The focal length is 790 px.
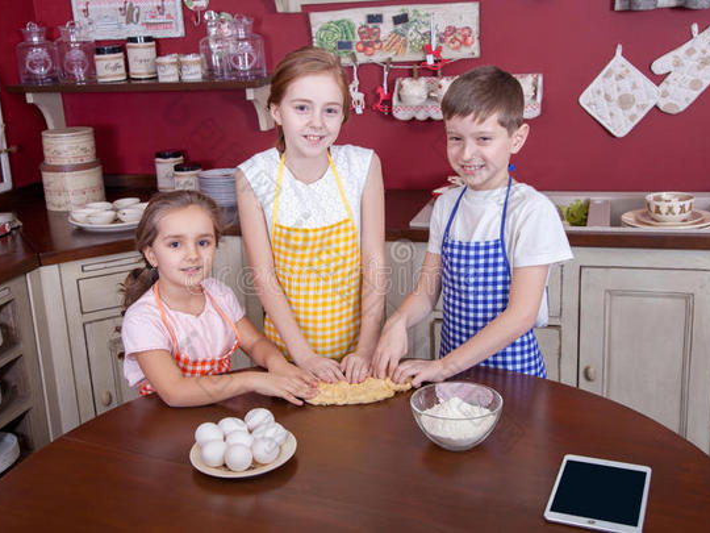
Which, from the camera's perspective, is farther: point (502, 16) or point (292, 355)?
point (502, 16)

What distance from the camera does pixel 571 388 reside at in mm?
1414

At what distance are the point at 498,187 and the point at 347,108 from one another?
38cm

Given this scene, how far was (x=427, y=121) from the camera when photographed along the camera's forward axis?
9.17 ft

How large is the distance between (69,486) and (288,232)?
85cm

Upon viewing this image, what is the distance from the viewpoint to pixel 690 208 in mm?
2333

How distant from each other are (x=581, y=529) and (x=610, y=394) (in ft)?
4.73

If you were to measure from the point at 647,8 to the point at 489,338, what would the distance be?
4.88 feet

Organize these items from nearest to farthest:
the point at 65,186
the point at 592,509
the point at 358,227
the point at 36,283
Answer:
the point at 592,509 < the point at 358,227 < the point at 36,283 < the point at 65,186

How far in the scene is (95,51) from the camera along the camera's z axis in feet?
9.30

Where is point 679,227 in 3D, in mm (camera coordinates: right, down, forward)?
(927, -113, 2275)

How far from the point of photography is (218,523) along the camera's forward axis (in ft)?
3.43

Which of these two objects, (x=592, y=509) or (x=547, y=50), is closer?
(x=592, y=509)

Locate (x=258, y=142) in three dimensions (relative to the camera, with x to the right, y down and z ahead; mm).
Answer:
(-369, -472, 3003)

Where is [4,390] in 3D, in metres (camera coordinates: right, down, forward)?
(-1.04, 0.37, 2.32)

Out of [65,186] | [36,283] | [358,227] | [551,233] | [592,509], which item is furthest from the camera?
[65,186]

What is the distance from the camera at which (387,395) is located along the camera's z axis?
54.6 inches

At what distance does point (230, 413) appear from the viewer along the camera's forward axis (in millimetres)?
1362

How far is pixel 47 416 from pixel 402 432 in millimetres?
1493

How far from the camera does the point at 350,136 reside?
9.48 feet

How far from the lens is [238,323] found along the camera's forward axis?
1706 millimetres

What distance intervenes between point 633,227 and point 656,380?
0.46m
